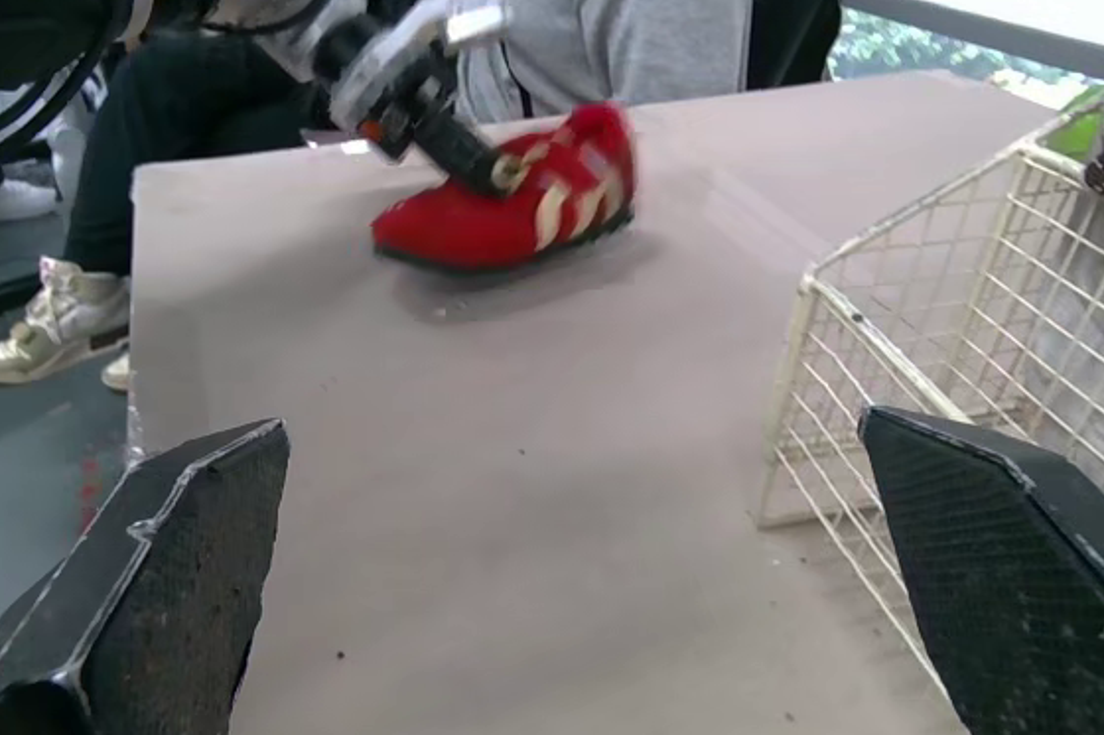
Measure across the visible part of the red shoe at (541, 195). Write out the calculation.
Physical size ≈ 14.5 cm
Endpoints: (403, 261), (632, 153)
Size in the image = √((632 - 403)² + (261 - 153)²) = 253 px
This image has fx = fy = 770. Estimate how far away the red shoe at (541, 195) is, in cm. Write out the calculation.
Distance = focal length · physical size / size in the image = 770 · 14.5 / 253 = 44.1 cm
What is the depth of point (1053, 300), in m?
0.24
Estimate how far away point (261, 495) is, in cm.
9.1
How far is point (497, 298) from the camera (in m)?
0.40
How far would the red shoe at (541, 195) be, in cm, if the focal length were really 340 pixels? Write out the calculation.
Distance = focal length · physical size / size in the image = 340 · 14.5 / 253 = 19.5 cm
